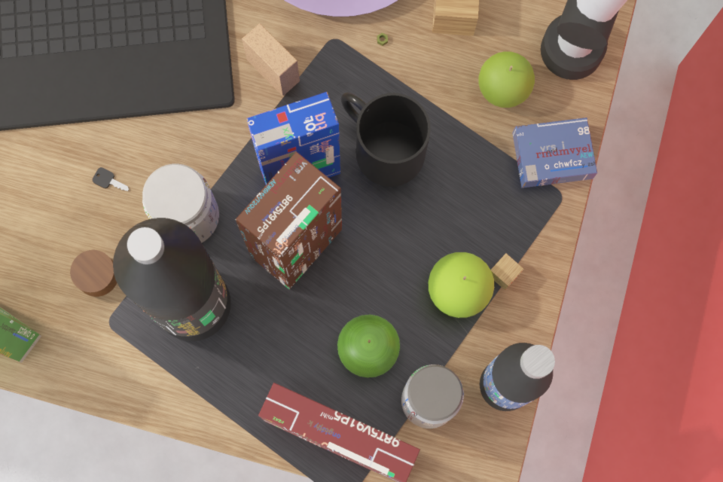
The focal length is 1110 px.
direct distance point column 70, row 56–point column 303, row 224 (meters): 0.42
straight-line distance the box at column 291, row 220 to the bottle at column 517, row 376 (meters): 0.27
sensor-to-box at column 291, row 220 distance (meters): 1.12
distance point column 659, row 379 to the key at column 107, row 179 (meters): 0.84
the bottle at column 517, row 376 z-depth (meters): 1.09
the key at column 107, row 179 range from camera (meters): 1.32
point column 432, row 435 to point column 206, row 370 dist (meters): 0.27
